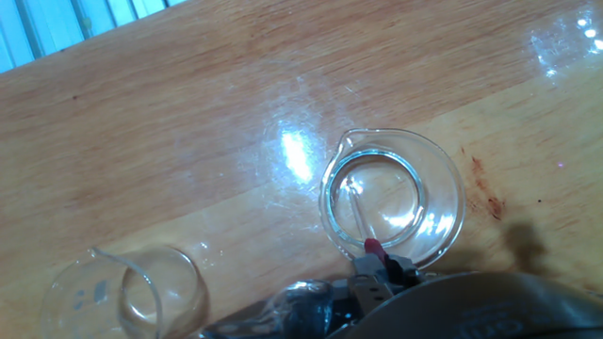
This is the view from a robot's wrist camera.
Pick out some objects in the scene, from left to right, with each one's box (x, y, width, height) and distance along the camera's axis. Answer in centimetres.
1. clear glass beaker: [41, 247, 166, 92], 33.6 cm
2. clear glass beaker: [319, 129, 146, 139], 33.1 cm

